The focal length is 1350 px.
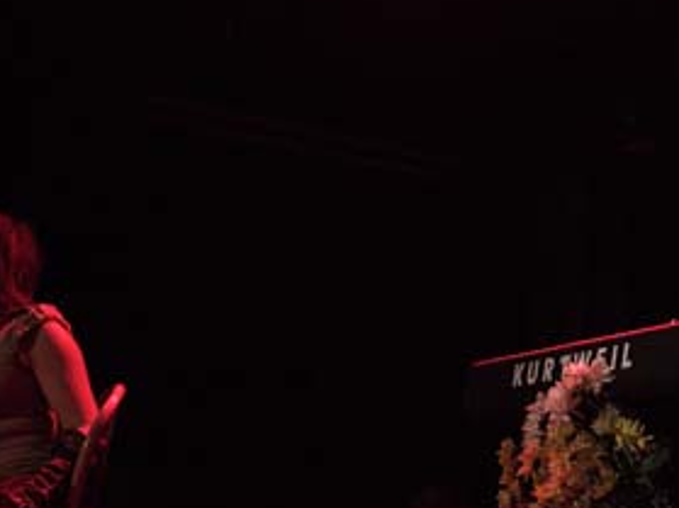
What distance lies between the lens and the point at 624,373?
1.98 metres

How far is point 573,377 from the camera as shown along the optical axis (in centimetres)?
200

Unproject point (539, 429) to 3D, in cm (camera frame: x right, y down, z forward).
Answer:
(31, 27, 209)

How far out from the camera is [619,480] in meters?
1.99

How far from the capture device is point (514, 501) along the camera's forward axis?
2.26 meters

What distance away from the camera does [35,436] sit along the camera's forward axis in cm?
323

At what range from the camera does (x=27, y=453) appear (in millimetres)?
3214

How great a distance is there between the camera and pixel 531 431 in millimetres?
2088

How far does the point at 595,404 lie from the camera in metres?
2.01

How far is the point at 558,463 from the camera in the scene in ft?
6.59
